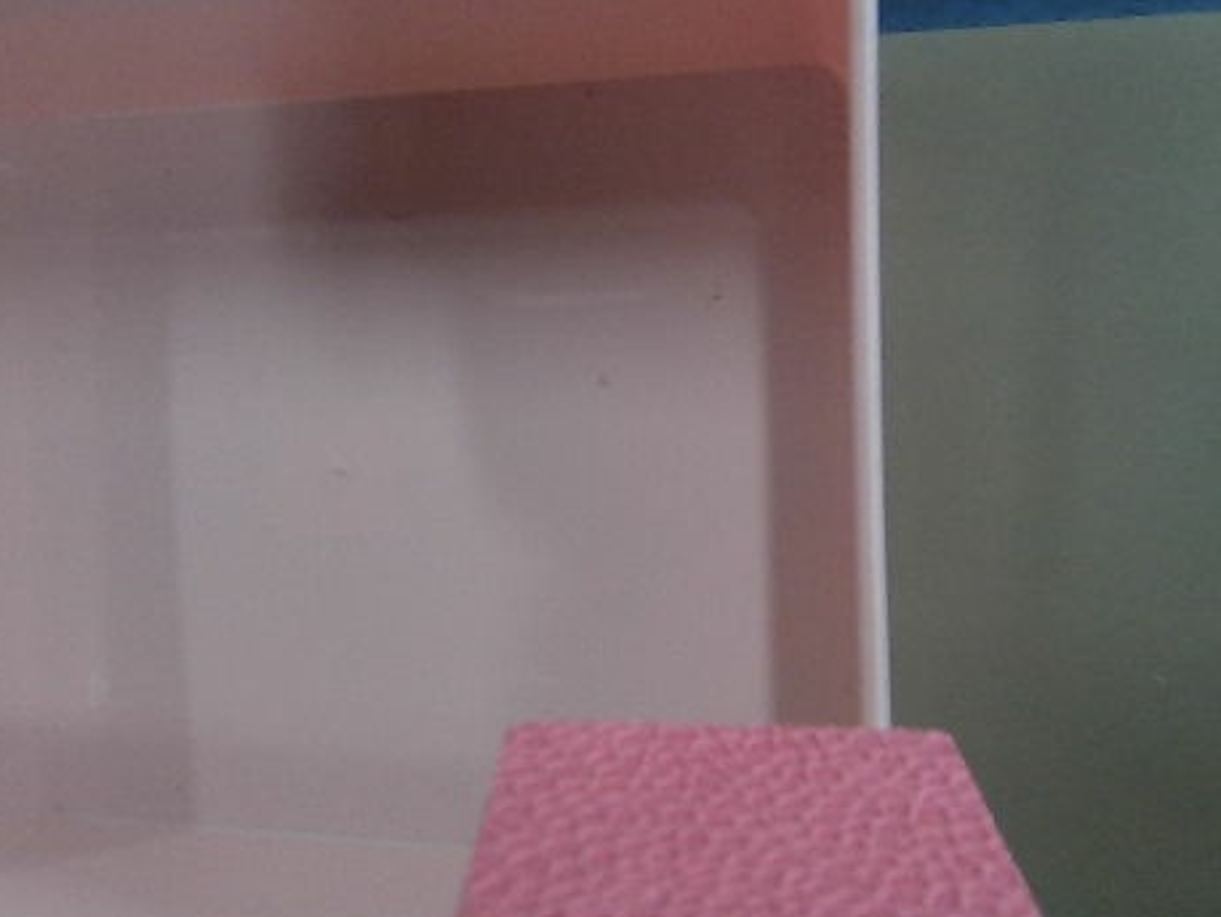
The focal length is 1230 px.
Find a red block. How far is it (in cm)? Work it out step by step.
Position in the image: (758, 886)
Opposite edges: (462, 882), (1025, 882)
Span in pixels = 1025 - 462 = 563 px
Real span ≈ 5.1 cm
Distance from the camera = focal length · real span / span in pixels = 1230 · 5.1 / 563 = 11.1 cm
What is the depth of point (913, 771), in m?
0.130
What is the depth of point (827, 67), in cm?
33.1
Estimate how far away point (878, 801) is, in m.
0.125
